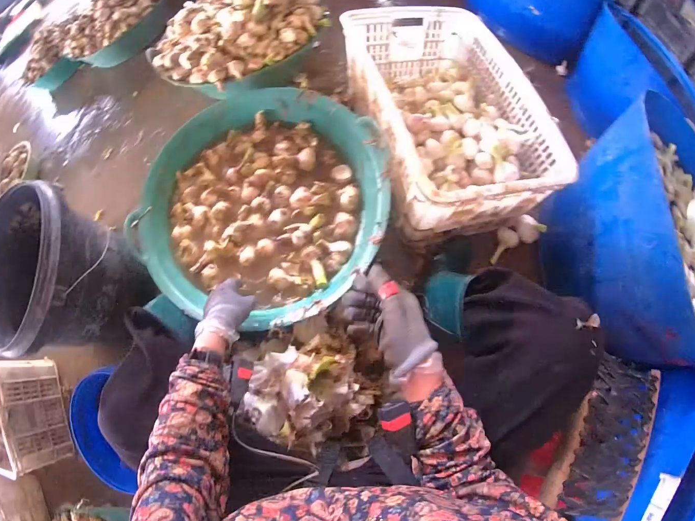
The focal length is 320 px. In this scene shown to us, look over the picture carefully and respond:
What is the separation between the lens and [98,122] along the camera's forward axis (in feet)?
2.678

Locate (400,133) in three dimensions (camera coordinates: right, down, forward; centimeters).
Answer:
(9.5, -21.5, 50.6)

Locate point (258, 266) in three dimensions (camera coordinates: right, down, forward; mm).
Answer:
(-177, 11, 616)

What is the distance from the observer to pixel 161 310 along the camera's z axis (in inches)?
19.29

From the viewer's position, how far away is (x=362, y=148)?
24.25 inches

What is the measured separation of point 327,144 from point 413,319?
478mm

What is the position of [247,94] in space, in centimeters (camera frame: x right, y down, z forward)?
(-22.7, -41.0, 67.2)

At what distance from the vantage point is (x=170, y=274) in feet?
1.865

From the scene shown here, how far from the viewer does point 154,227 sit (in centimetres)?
59.7

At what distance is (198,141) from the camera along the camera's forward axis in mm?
649

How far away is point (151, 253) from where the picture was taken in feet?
1.853

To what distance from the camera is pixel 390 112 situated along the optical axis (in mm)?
515

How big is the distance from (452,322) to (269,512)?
39.0 cm

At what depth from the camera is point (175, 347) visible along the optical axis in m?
0.438
